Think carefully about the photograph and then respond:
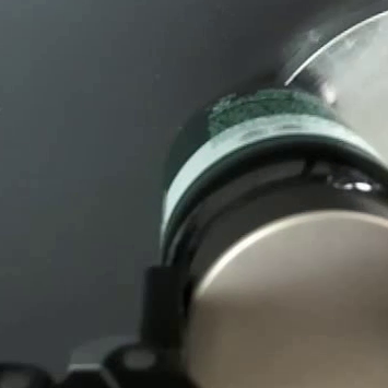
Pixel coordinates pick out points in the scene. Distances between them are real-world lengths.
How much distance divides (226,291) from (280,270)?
0.035ft

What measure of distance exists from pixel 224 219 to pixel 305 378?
0.115 ft

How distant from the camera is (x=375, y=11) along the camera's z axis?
0.285 metres

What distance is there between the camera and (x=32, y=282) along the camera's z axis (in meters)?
0.332

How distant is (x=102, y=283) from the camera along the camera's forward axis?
331 millimetres

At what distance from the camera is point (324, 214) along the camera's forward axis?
0.147 m

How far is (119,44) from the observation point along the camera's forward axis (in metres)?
0.291

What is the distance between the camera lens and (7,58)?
0.964 ft

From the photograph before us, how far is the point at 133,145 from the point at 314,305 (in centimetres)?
16.7

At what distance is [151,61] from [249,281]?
160mm

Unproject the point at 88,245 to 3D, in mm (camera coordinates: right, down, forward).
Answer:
(-43, 21, 324)

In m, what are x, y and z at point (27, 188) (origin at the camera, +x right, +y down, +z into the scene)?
(-0.066, -0.002, 0.314)

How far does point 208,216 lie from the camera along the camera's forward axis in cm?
16.8

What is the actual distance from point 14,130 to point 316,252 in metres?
0.185

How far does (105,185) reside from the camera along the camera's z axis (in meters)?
0.313

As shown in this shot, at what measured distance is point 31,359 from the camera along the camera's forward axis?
0.348 m

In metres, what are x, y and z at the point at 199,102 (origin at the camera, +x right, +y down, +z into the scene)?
(0.002, -0.034, 0.299)

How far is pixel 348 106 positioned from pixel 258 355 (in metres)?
0.145
